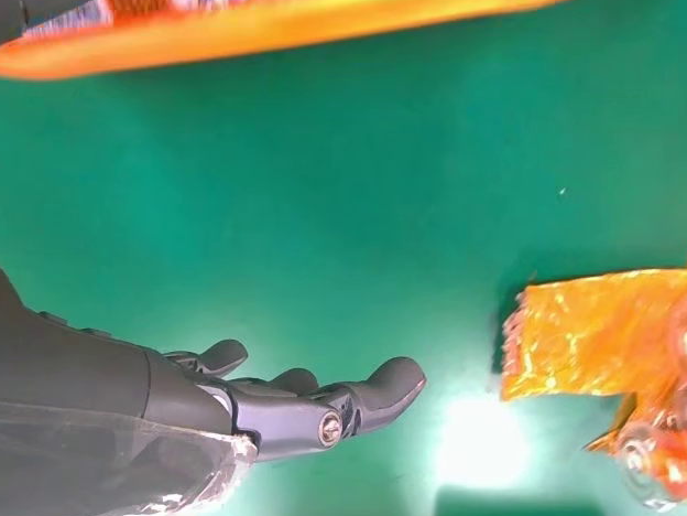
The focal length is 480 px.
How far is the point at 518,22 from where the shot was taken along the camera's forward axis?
0.22 meters

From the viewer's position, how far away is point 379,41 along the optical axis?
0.716ft

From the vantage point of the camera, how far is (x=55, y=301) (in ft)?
1.02

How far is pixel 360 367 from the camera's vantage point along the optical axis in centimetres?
37.1

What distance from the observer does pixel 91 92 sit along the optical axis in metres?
0.22

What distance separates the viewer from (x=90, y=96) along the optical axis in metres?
0.22
